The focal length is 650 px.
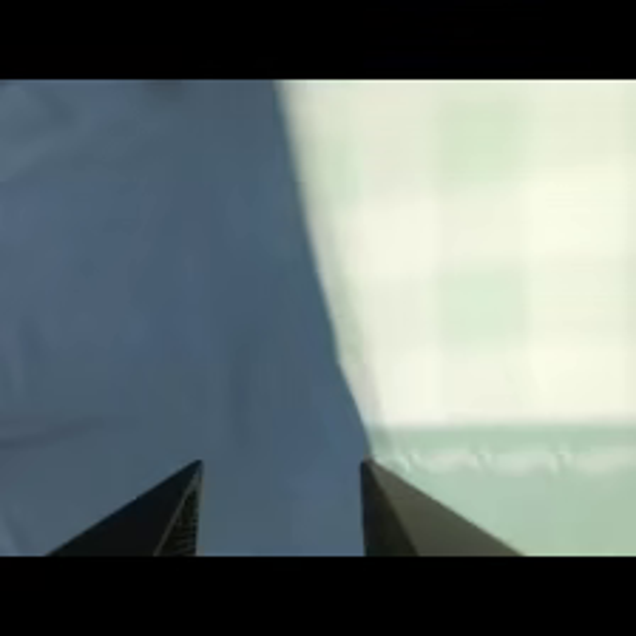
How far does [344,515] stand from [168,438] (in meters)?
0.111

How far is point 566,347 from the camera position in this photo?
298 mm

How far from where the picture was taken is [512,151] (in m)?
0.298

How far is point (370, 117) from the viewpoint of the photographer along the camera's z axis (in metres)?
0.329

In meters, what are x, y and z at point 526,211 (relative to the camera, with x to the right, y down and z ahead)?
(0.115, -0.065, 0.299)

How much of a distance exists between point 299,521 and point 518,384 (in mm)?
146

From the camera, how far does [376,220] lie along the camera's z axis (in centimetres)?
33.5

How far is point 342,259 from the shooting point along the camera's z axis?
0.347 m

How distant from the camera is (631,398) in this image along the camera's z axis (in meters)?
0.289

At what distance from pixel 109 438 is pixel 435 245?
219mm

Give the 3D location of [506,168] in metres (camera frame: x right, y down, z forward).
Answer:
(0.106, -0.085, 0.301)

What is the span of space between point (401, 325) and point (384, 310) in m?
0.012

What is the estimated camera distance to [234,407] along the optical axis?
1.217ft

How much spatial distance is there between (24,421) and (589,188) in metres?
0.334

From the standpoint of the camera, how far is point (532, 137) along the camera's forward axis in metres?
0.293

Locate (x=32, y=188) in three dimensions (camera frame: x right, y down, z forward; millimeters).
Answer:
(-139, -94, 372)

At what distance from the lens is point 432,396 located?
33.3 centimetres

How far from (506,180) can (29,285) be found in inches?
10.50
